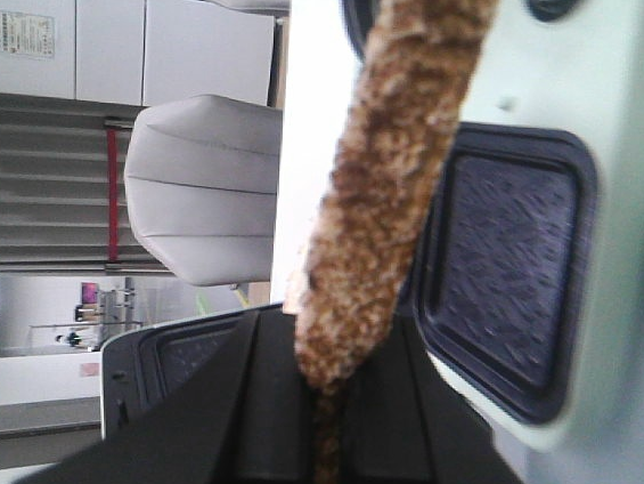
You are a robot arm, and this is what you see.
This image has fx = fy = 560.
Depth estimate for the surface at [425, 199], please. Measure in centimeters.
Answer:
8.7 centimeters
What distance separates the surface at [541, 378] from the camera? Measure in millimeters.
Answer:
261 millimeters
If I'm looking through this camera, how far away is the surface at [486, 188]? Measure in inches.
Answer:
11.8 inches
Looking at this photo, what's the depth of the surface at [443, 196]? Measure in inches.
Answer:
13.3 inches
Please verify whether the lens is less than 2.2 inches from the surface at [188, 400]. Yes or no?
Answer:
no
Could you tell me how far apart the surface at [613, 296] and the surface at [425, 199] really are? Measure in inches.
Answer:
7.8 inches
